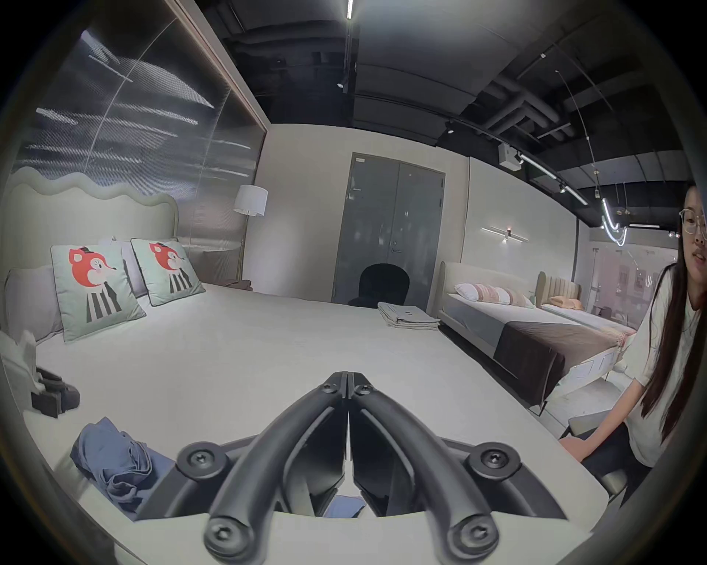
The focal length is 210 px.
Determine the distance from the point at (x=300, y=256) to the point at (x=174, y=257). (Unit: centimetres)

Around 196.5 centimetres, point to point.

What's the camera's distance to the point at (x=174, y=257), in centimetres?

92.0 centimetres, roughly.

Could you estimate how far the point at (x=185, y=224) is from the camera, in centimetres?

Approximately 143.5 centimetres.

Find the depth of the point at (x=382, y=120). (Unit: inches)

Maybe 91.9 inches.

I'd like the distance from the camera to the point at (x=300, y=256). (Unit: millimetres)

That's 2850 millimetres.

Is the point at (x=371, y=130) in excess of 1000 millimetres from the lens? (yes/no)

yes

